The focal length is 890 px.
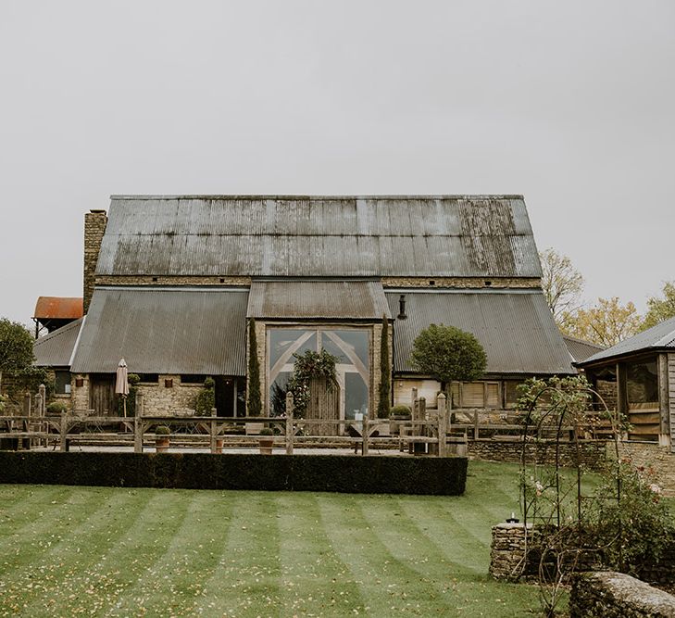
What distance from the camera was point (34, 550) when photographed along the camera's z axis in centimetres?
1238

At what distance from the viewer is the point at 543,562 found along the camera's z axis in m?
11.4

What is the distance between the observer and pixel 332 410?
93.5 ft

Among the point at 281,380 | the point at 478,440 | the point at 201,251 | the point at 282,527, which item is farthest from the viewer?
the point at 201,251

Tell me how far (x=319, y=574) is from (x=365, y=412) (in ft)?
55.6

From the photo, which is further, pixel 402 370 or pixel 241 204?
pixel 241 204

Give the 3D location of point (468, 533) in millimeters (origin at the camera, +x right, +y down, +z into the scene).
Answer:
(2171, 3701, 14641)

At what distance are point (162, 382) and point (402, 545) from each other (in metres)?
17.3

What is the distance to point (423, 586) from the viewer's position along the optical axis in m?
10.9

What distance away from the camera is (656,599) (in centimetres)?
782

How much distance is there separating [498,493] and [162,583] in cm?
986

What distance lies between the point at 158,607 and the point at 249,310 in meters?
19.4

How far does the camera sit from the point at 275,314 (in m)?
28.8

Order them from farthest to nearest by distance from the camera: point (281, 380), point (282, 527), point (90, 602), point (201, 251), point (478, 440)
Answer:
point (201, 251)
point (281, 380)
point (478, 440)
point (282, 527)
point (90, 602)

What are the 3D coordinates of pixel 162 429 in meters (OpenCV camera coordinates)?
(-3.85, 2.65, 19.48)

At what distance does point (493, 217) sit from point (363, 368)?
10.4m

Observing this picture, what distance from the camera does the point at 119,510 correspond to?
1580 cm

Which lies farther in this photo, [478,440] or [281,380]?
[281,380]

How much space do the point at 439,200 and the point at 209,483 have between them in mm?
20664

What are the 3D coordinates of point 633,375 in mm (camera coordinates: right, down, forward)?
(7317, 1646, 21891)

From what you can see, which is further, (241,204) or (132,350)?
(241,204)

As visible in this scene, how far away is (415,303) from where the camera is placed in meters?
32.6

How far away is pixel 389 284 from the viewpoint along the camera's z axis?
33.0m
